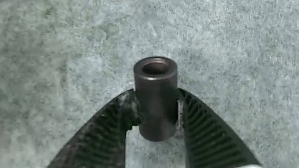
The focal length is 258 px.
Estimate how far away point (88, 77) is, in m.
0.150
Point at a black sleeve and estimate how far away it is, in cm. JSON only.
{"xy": [157, 93], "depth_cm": 11.4}
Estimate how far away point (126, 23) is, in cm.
16.2
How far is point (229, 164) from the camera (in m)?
0.086
